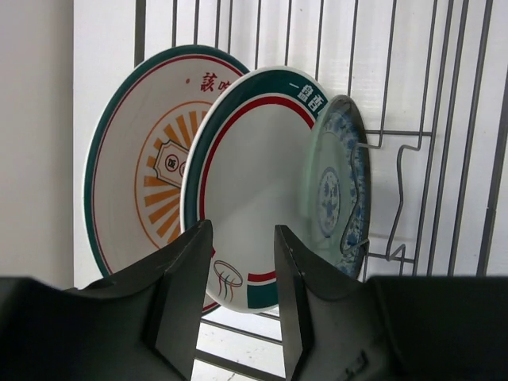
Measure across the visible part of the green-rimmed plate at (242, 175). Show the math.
True span ≈ 16.0 cm
Edge pixels: (224, 305), (268, 68)
Apparent span = √((268 − 224)² + (305 − 68)²) = 241 px
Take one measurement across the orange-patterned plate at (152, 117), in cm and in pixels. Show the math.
True span ≈ 14.9 cm
Edge pixels: (100, 269), (195, 45)
Apparent span = √((195 − 100)² + (269 − 45)²) = 243 px
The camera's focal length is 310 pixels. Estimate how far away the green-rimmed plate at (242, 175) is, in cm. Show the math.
Depth = focal length × true span ÷ apparent span = 310 × 16.0 ÷ 241 = 20.6 cm
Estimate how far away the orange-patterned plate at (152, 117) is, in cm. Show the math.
Depth = focal length × true span ÷ apparent span = 310 × 14.9 ÷ 243 = 19.0 cm
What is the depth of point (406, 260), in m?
0.292
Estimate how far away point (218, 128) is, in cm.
18.7
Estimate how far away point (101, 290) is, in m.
0.065
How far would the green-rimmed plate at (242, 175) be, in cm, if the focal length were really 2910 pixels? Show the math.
Depth = focal length × true span ÷ apparent span = 2910 × 16.0 ÷ 241 = 193.2 cm
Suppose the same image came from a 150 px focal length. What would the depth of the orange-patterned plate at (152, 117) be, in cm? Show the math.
Depth = focal length × true span ÷ apparent span = 150 × 14.9 ÷ 243 = 9.2 cm
